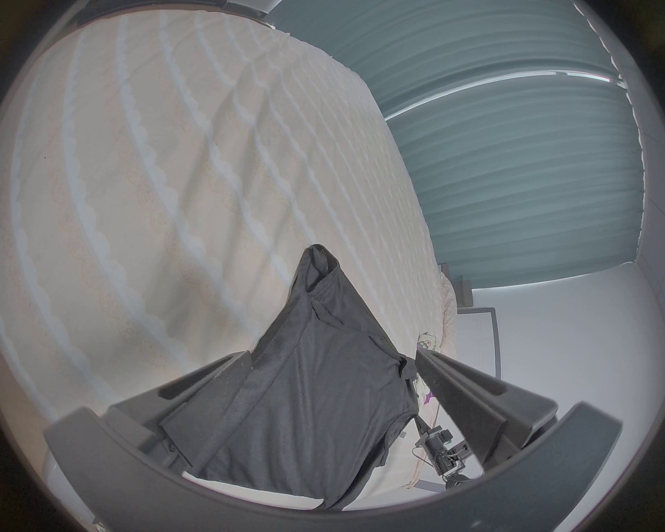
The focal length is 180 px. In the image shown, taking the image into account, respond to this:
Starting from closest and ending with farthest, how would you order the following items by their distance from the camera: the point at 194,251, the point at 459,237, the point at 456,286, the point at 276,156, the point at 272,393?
the point at 194,251, the point at 272,393, the point at 276,156, the point at 459,237, the point at 456,286

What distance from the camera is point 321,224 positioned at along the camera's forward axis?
0.29 metres

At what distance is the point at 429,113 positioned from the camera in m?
0.92

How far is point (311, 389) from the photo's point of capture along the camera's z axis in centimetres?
22.8

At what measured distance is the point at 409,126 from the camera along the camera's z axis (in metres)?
1.05

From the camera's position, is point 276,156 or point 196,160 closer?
point 196,160

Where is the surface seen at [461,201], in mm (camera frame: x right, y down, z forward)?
(1036, -518, 1197)

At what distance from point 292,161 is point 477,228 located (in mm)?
1645

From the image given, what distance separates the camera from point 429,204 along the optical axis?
135.2 cm

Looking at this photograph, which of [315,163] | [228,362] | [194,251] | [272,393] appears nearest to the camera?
[228,362]

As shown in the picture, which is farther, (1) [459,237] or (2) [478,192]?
(1) [459,237]

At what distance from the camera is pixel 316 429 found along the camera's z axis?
216 mm

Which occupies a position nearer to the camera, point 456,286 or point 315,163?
point 315,163

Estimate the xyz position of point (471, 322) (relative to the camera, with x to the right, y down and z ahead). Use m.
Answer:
(1.231, 0.504, 1.305)

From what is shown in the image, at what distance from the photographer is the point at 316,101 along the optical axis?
1.107ft

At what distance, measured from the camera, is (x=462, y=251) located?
57.30 inches

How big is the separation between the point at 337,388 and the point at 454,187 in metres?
1.54

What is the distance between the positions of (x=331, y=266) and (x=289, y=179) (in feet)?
0.48

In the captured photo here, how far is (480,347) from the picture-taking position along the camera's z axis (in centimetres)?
109.5

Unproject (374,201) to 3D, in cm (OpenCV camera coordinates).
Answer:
(12.1, -18.3, 48.7)

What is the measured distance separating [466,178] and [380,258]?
1.26 metres

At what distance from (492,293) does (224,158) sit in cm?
216.3

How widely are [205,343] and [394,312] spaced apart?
1.516 feet
